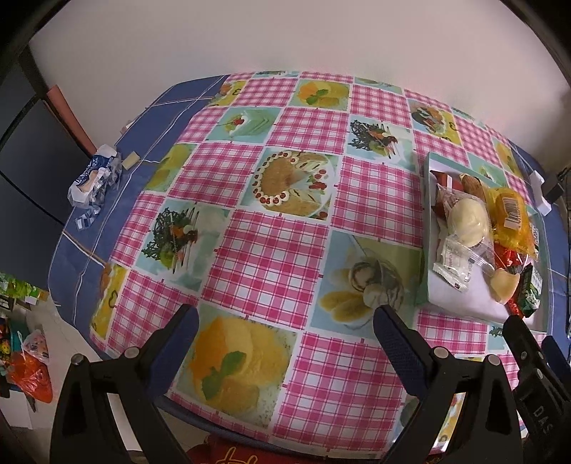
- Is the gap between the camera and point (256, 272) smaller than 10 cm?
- nope
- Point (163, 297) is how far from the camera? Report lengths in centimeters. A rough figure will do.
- I'd say 24 cm.
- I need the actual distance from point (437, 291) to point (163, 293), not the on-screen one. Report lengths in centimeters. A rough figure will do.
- 33 cm or so.
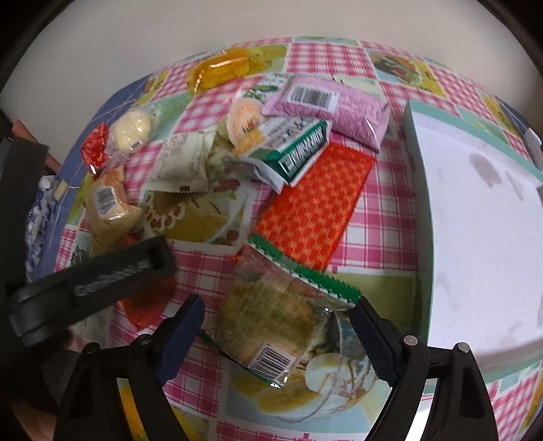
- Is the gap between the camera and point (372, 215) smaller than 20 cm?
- yep
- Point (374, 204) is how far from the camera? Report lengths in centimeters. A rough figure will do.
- I'd say 14 cm.
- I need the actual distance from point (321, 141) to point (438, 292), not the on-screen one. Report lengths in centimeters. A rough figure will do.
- 14 cm or so.
